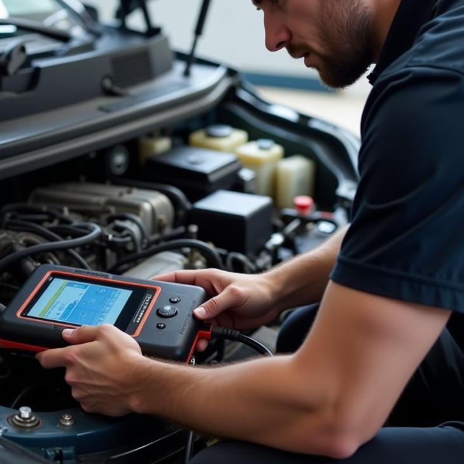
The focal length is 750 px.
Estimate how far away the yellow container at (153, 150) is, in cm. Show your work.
Endpoints: (138, 154), (171, 139)
True span ~ 9.6 cm
Span in the image = sqrt((171 - 138)**2 + (154 - 139)**2) = 36 px
Depth = focal length * true span / span in the image = 750 * 9.6 / 36 = 200.0 cm
